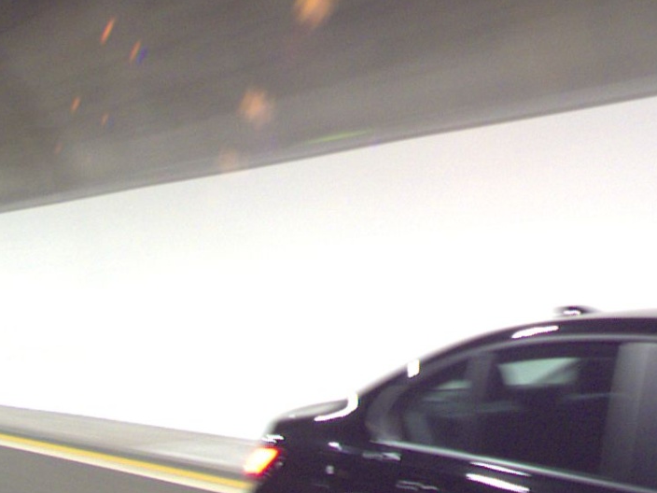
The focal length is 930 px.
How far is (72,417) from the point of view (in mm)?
13869

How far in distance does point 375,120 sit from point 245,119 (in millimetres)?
1951

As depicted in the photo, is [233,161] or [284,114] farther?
[233,161]

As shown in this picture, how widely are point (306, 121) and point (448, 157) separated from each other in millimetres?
1831

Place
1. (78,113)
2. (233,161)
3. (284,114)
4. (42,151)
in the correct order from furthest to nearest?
(42,151), (78,113), (233,161), (284,114)

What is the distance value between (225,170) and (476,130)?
382 cm

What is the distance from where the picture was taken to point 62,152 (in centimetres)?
1369

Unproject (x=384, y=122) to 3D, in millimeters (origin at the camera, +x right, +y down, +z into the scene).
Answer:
(567, -1147, 8994)

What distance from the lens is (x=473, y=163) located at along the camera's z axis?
8.24m

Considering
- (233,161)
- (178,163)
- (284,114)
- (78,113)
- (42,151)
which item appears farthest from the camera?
(42,151)

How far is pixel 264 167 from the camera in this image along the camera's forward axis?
10577mm

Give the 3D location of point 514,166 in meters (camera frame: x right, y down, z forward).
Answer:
(1.62, -0.67, 7.95)

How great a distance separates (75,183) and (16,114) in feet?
4.03

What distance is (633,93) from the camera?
689 centimetres

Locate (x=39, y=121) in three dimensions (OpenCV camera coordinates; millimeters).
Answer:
(-3828, -1632, 13679)

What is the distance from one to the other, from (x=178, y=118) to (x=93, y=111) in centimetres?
180

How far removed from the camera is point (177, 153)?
1171 centimetres

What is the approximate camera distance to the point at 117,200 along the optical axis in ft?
43.1

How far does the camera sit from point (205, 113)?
10970 millimetres

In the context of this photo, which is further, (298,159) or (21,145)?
(21,145)

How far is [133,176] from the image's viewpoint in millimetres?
12649

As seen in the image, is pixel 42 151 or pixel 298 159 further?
pixel 42 151

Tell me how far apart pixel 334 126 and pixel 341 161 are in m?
0.34
